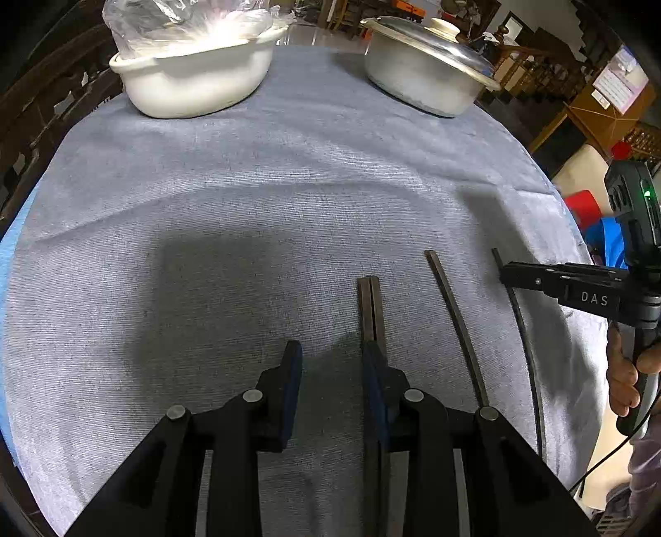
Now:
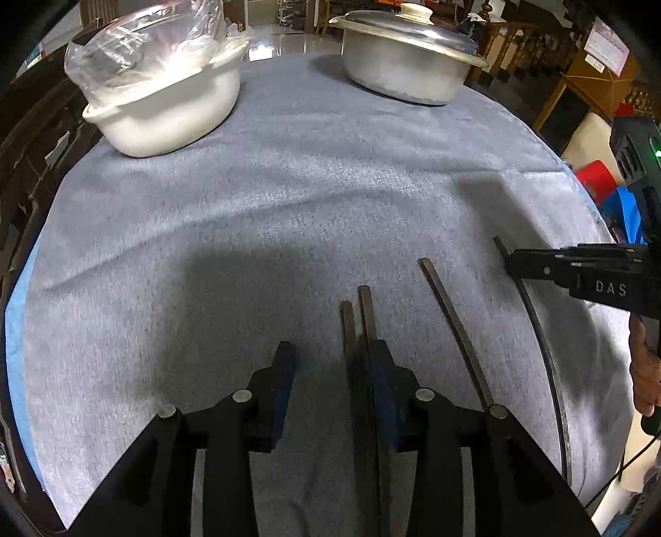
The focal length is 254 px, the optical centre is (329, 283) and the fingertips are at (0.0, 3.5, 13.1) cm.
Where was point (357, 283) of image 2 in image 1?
[372, 265]
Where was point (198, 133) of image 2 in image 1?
[225, 103]
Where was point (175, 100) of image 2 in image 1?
[212, 66]
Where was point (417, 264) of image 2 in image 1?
[423, 255]
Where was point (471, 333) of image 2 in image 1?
[466, 322]
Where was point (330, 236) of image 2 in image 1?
[350, 218]
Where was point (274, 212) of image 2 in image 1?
[298, 189]
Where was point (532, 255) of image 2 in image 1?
[525, 268]
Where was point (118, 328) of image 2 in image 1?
[122, 285]
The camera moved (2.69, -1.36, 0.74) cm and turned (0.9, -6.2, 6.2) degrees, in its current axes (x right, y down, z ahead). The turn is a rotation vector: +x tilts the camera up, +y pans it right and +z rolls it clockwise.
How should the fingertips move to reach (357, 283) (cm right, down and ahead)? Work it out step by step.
Match in image 1: (372, 265)
Lens distortion: small
Corrected for the turn = (372, 265) rotated by (-0.9, 6.2, -6.2) degrees = (399, 262)
Shift in x = 399 − 357 = 42 px
Pixels from centre = 399 − 329 = 70 px
Depth = (focal length × move right − pixels from centre × move ahead) / shift = (254 × 2.69 − 70 × 0.74) / 42 = (683.26 − 51.8) / 42 = 631.46 / 42 = 15.0 cm
Right of the camera = (x − centre x) × depth / focal length = (357 − 329) × 15.0 / 254 = 1.7 cm
Down from the camera = (y − centre y) × depth / focal length = (283 − 283) × 15.0 / 254 = 0.0 cm
From the fingertips = (right, down, depth) − fingertips = (1.7, 0.0, 15.0) − (0.0, 3.5, 13.1) = (1.7, -3.5, 1.9) cm
Would closing now pinch that exact spot? no
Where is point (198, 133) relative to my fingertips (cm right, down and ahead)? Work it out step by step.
Match in image 1: (225, 103)
Lens distortion: significant, but it mostly cancels in the depth
Corrected for the turn = (225, 103) rotated by (-0.9, 6.2, -6.2) degrees = (239, 126)
Shift in x = 239 − 198 = 41 px
Pixels from centre = 239 − 329 = -90 px
Depth = (focal length × move right − pixels from centre × move ahead) / shift = (254 × 2.69 − (-90) × 0.74) / 41 = (683.26 − (-66.6)) / 41 = 749.86 / 41 = 18.3 cm
Right of the camera ≈ -12.3 cm
Down from the camera ≈ -14.1 cm
From the fingertips = (right, down, depth) − fingertips = (-12.3, -14.1, 18.3) − (0.0, 3.5, 13.1) = (-12.3, -17.6, 5.2) cm
Would closing now pinch that exact spot? no
